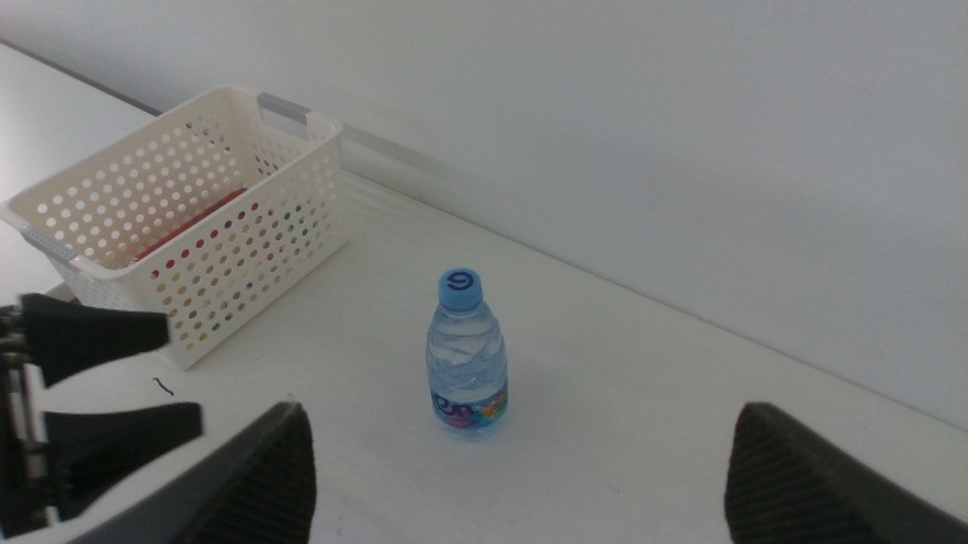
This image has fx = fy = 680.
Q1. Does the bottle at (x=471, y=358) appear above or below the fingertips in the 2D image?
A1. above

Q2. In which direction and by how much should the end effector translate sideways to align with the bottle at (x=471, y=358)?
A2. 18 millimeters to the left

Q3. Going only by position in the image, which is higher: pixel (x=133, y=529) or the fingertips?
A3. the fingertips

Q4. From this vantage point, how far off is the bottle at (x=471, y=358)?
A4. 506 millimeters

